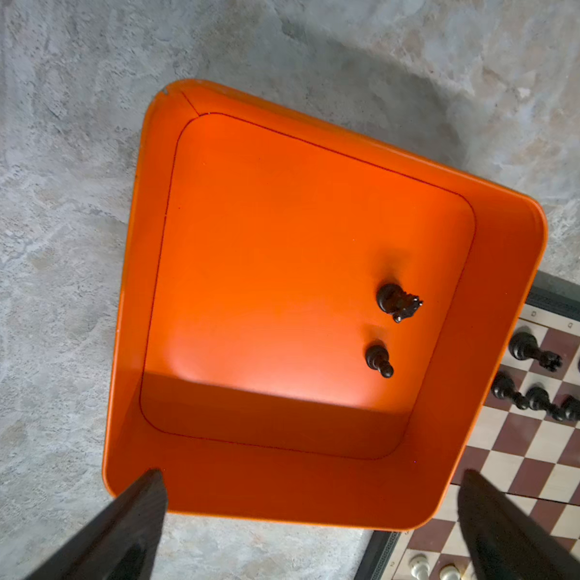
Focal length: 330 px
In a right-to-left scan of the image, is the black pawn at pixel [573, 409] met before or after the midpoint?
before
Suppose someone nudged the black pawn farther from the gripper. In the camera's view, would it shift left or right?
right
